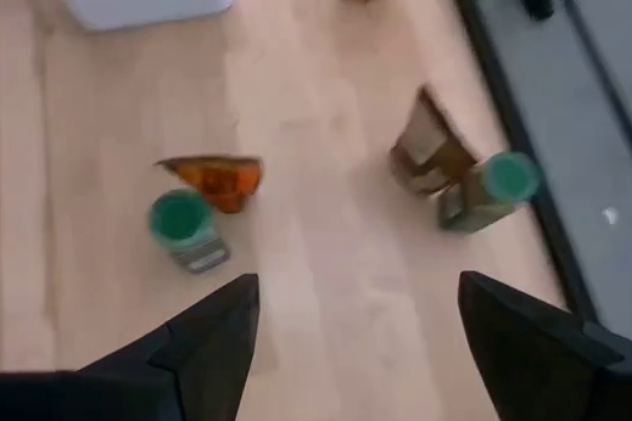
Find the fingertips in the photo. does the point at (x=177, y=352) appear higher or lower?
Lower
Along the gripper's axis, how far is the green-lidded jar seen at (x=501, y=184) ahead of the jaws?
21.4 centimeters
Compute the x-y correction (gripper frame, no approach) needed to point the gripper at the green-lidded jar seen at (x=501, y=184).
Right by 13.7 centimeters / down by 3.0 centimeters
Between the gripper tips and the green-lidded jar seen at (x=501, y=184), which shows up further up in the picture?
The green-lidded jar seen at (x=501, y=184)
